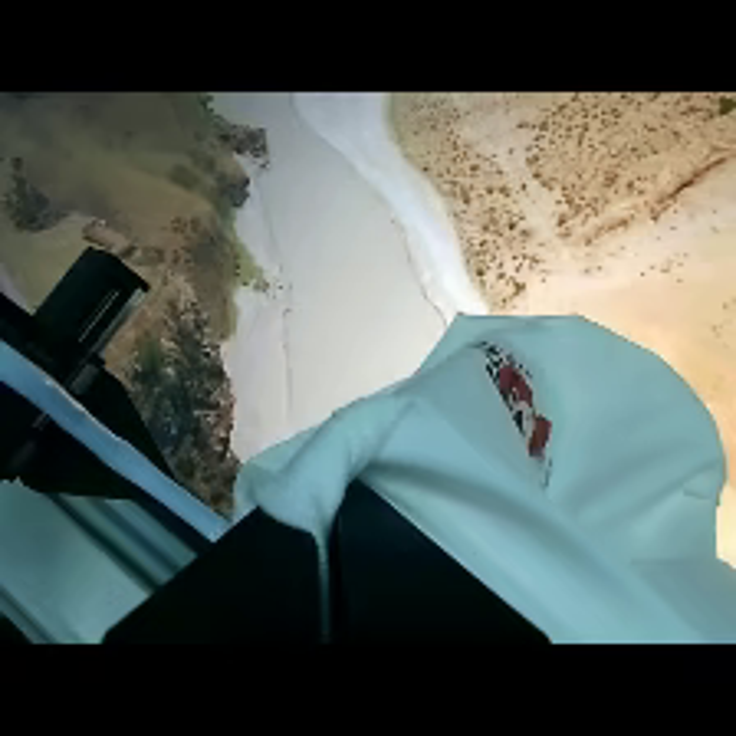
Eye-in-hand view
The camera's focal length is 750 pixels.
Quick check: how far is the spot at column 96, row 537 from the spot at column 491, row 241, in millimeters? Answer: 364 mm.
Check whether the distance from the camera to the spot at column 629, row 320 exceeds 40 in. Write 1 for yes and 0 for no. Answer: 0
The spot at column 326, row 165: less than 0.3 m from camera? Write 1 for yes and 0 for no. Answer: 0
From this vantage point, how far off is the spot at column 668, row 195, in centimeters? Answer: 45 cm.
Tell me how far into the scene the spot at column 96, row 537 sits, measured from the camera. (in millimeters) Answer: 583 mm.
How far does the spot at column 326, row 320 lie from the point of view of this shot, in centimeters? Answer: 53 cm.
